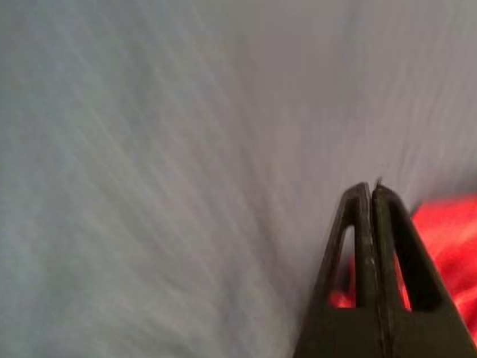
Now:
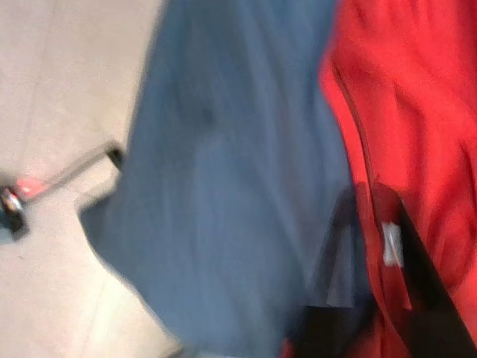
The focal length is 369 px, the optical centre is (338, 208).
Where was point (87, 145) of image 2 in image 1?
out of view
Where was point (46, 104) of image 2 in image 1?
out of view
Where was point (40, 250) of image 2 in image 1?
out of view
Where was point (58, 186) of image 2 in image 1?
out of view
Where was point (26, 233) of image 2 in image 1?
out of view
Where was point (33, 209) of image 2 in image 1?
out of view
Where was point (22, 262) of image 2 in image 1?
out of view
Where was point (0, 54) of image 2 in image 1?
out of view
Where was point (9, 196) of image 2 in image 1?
out of view
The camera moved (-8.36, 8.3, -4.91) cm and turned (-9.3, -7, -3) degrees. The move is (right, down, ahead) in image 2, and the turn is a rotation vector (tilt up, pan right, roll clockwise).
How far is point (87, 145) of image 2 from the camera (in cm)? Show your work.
In image 1: out of view, so can't triangulate
Depth: about 75.4 cm
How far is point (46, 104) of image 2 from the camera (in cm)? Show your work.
In image 1: out of view, so can't triangulate
Depth: about 70.8 cm
